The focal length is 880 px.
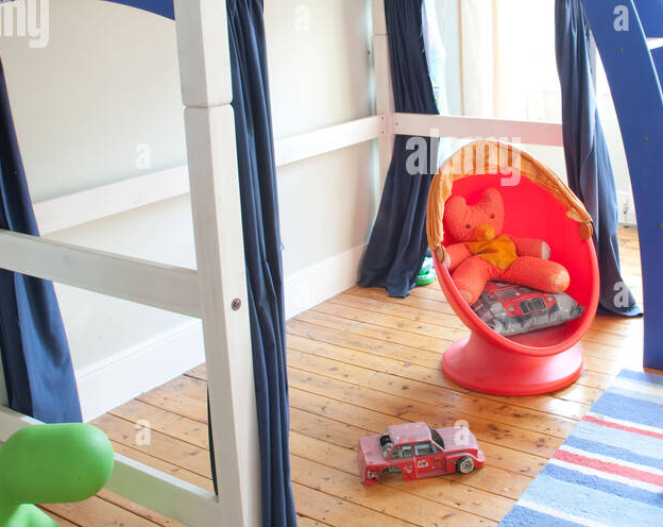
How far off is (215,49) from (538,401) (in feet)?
5.55

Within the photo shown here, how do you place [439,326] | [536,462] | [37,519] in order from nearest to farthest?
[37,519] → [536,462] → [439,326]

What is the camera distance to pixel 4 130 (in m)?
2.35

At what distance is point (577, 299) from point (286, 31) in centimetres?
157

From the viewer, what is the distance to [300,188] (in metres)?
3.69

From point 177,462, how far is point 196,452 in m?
0.07

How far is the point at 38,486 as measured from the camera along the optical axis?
1830 millimetres

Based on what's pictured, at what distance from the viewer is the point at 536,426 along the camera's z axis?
8.74 feet

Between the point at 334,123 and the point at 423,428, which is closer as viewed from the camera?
the point at 423,428

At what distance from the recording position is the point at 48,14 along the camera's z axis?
104 inches

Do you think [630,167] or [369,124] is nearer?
[630,167]

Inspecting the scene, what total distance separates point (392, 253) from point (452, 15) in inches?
47.0

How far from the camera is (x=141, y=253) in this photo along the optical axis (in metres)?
3.07

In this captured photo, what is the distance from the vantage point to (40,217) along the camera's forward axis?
2620mm

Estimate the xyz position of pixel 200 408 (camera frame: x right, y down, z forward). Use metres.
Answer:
(-0.41, 0.47, 2.99)

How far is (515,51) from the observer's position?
4.29 meters

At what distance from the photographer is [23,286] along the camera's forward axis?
241 centimetres

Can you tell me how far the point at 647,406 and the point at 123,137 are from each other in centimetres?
187

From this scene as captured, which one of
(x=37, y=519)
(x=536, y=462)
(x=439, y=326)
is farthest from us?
(x=439, y=326)

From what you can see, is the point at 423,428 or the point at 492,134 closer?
the point at 423,428

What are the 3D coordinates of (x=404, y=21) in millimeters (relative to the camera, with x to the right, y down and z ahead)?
(319, -1059, 3786)

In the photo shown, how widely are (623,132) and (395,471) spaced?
1303 mm

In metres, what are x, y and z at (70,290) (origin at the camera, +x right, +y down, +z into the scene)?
(-0.78, 0.08, 2.84)
